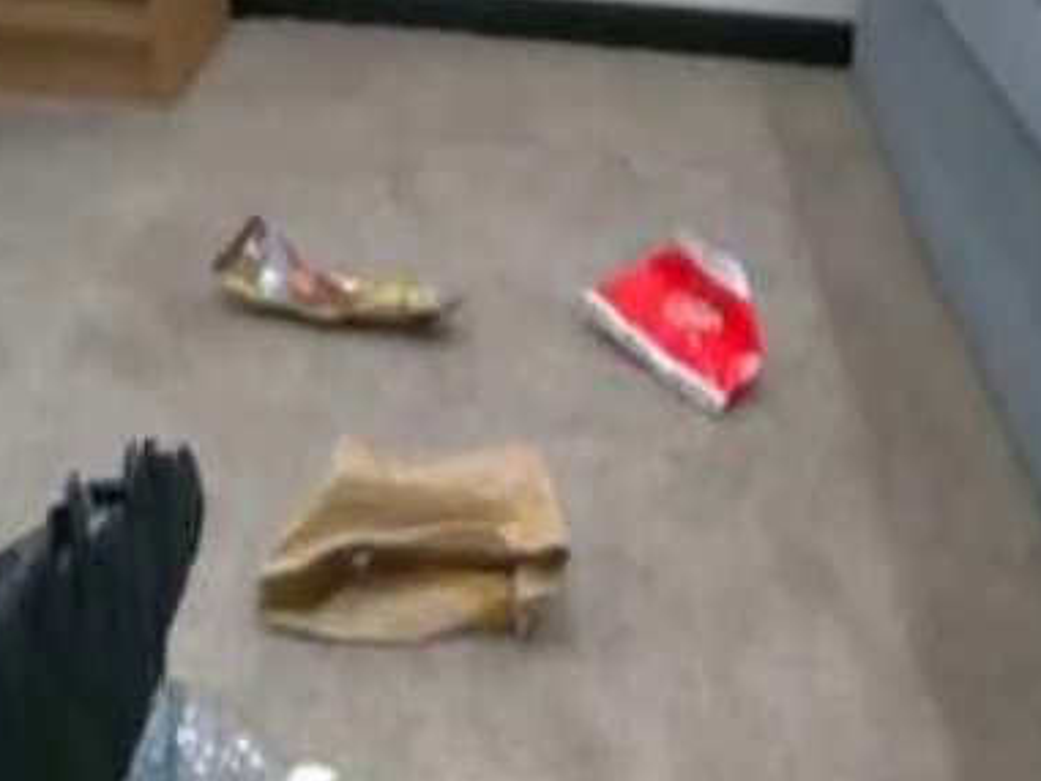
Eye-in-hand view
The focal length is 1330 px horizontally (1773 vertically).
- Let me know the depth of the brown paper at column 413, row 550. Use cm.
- 78.2 centimetres
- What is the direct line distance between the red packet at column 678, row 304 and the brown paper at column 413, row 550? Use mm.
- 380 millimetres
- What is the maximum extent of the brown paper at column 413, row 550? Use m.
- 0.169 metres
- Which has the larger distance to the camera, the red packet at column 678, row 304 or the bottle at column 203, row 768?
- the red packet
